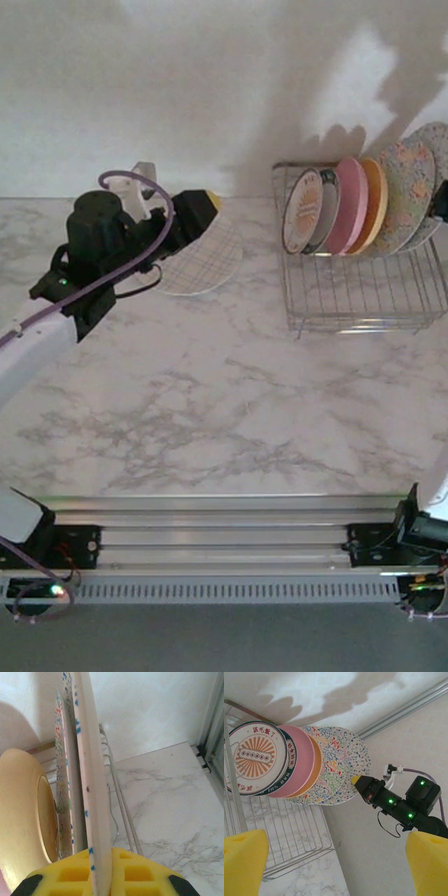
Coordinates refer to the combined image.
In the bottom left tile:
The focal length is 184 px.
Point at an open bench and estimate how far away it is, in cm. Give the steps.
Position in the image: (174, 802)
Edges: (143, 852), (223, 808)
Span in pixels = √((223 − 143)² + (852 − 808)²) = 91 px
Actual span ≈ 15.2 cm
Distance from the camera = focal length × actual span / span in pixels = 184 × 15.2 / 91 = 30.7 cm
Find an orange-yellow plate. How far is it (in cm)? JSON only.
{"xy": [21, 812], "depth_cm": 17.3}
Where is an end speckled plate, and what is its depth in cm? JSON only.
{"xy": [91, 788], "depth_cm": 5.5}
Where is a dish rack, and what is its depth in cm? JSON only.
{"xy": [121, 807], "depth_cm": 34.6}
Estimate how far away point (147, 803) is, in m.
0.338
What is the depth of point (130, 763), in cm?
38.9
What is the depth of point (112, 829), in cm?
33.2
